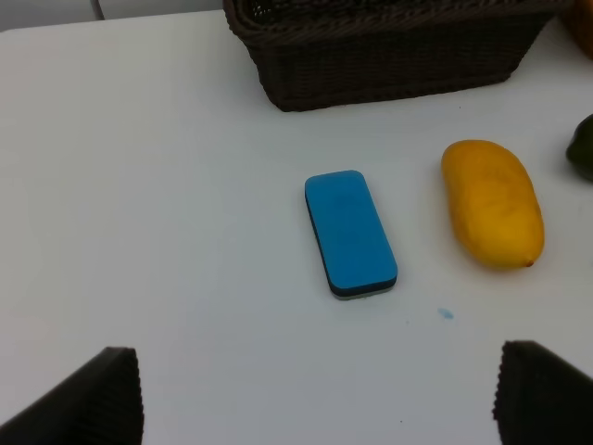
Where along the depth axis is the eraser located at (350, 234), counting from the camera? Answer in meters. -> 0.417 m
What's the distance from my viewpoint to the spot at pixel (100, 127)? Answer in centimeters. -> 51.7 cm
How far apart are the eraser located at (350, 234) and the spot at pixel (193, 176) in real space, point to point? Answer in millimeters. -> 149 mm
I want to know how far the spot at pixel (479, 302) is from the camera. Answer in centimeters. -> 39.6 cm
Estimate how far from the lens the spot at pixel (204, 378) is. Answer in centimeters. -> 37.2 cm
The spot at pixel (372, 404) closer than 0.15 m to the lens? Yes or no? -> no
